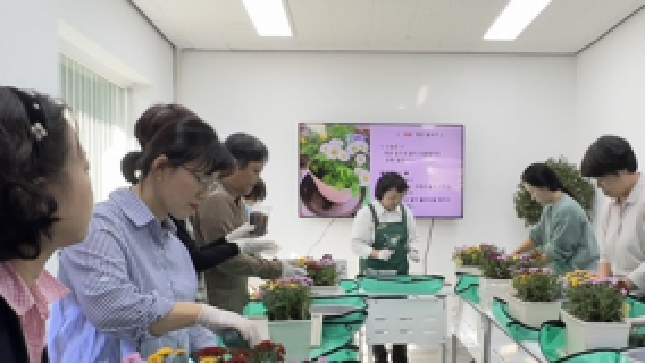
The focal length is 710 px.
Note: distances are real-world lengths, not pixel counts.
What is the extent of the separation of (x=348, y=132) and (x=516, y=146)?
1803 mm

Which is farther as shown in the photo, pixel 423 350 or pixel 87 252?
pixel 423 350

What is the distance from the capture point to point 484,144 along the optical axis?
7.42 meters

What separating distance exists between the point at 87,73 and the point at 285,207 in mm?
2471

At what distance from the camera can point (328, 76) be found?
747cm

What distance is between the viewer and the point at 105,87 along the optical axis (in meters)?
6.19

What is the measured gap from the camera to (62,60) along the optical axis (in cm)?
509

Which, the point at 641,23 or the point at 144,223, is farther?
the point at 641,23

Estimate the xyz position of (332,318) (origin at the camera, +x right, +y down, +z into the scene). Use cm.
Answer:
(4, 52, 263)

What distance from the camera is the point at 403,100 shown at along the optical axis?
293 inches

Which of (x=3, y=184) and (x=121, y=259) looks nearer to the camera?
(x=3, y=184)

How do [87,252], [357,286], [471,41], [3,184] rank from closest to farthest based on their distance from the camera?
[3,184] → [87,252] → [357,286] → [471,41]

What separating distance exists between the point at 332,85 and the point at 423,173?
1319 mm

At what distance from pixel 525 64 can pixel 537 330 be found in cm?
526

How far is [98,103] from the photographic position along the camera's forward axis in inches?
236

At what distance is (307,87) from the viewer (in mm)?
7471

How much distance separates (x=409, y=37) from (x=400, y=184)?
2.25 m

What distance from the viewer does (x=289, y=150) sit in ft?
24.4

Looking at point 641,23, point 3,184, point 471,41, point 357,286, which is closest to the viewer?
point 3,184

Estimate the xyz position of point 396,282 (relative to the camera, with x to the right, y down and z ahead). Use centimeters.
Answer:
(46, 62, 425)

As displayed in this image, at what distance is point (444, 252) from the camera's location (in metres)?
7.38

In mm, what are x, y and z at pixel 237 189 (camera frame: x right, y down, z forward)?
(-370, 42, 3231)

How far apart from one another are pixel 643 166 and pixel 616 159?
276 centimetres
